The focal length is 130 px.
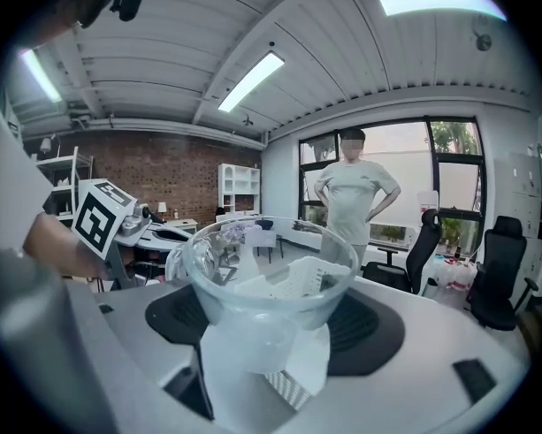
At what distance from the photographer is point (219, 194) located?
2846 mm

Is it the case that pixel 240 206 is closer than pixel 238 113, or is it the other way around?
pixel 238 113

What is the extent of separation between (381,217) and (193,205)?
3705 millimetres

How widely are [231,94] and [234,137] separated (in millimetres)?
1369

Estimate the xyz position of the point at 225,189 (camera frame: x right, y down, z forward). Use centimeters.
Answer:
(-101.9, -60.4, 283.1)

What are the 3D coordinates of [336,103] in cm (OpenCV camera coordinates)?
(117.9, -202.4, 179.7)

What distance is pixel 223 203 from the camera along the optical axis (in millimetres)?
2820

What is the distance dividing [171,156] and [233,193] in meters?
1.554

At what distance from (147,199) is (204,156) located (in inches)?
59.54

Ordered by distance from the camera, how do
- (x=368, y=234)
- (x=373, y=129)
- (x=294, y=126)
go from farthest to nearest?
(x=294, y=126)
(x=373, y=129)
(x=368, y=234)

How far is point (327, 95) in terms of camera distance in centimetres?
163.0

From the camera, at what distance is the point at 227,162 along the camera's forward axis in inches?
118.90

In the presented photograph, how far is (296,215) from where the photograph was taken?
315.0 centimetres

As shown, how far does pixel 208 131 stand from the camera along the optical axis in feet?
7.348

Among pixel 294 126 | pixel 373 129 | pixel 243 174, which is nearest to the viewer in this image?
pixel 373 129

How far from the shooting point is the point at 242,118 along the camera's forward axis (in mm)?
2475

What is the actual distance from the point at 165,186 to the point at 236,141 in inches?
73.27

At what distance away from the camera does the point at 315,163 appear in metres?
2.756

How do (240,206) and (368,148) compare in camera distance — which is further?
(240,206)

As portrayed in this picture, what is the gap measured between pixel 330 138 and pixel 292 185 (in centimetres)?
132.2

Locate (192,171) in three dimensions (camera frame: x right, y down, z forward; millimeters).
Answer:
(-1691, -958, 2534)

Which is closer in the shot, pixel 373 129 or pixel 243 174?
pixel 373 129

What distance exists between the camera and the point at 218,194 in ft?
9.459
